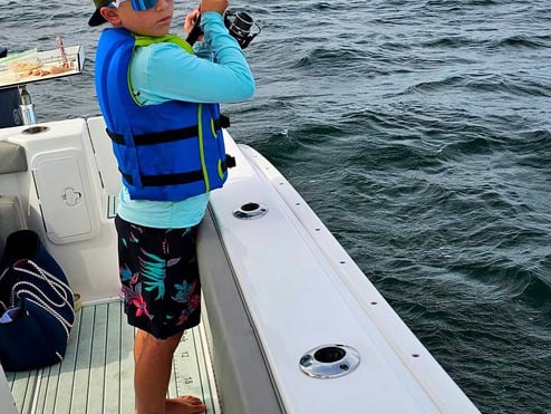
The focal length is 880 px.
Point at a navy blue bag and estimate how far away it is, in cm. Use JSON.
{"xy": [29, 306], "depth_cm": 245.5}
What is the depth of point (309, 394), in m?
1.394
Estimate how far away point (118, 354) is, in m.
2.576
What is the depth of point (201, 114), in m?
1.781
